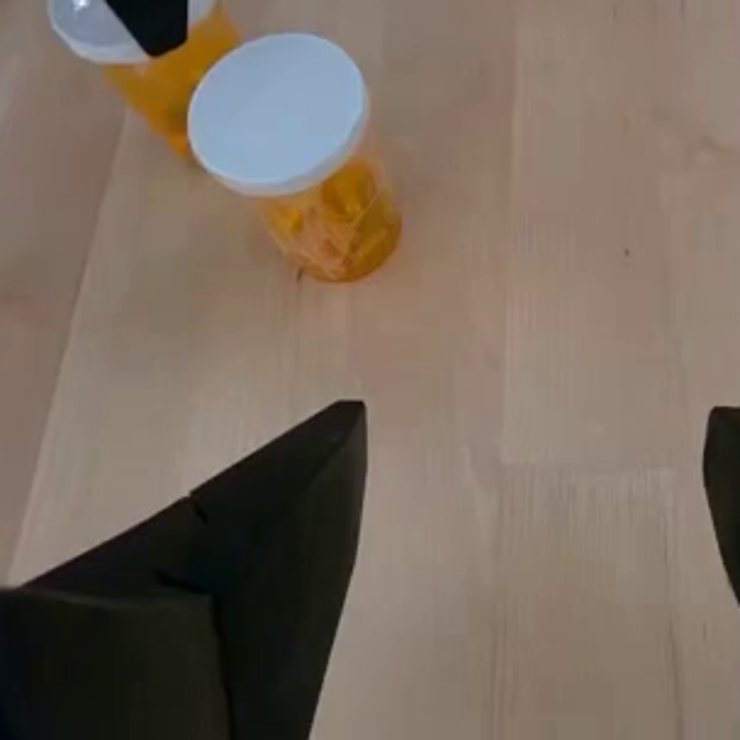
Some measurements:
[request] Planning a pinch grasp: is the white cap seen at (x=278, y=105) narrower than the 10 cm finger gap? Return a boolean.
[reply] true
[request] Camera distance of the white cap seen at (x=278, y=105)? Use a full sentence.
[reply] From where the picture was taken, the white cap seen at (x=278, y=105) is about 19.5 cm away.
